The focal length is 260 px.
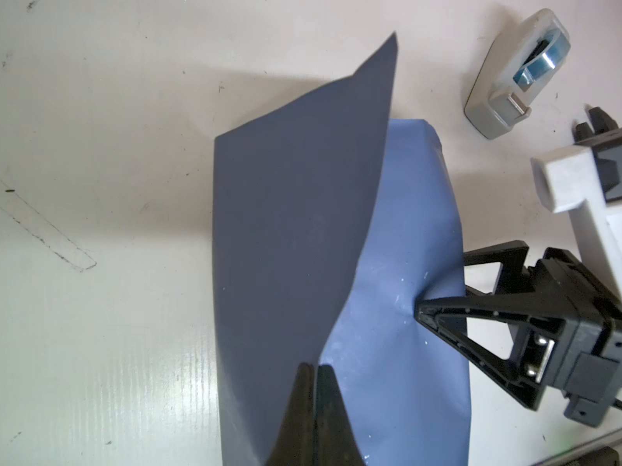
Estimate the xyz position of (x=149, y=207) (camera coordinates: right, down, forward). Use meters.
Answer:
(-0.123, -0.018, 0.202)

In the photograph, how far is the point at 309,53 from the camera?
9.42 inches

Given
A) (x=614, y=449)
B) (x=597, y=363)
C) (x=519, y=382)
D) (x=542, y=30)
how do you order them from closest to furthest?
(x=597, y=363) → (x=519, y=382) → (x=542, y=30) → (x=614, y=449)

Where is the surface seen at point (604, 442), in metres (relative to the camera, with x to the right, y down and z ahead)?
(0.417, 0.278, 0.357)

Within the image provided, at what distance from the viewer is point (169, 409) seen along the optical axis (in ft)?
0.672

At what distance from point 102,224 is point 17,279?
6.0cm

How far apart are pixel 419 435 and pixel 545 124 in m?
0.381

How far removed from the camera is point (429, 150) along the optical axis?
0.174 metres

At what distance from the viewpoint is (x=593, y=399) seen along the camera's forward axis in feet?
0.447

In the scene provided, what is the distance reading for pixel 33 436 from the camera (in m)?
0.182

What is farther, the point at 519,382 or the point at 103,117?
the point at 103,117

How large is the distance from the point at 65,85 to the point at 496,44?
418mm

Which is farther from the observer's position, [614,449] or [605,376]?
[614,449]

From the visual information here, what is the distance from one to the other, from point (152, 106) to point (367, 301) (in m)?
0.211

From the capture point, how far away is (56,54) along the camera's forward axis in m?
0.187

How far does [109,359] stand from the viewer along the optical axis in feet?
0.637

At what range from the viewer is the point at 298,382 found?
8.1 centimetres
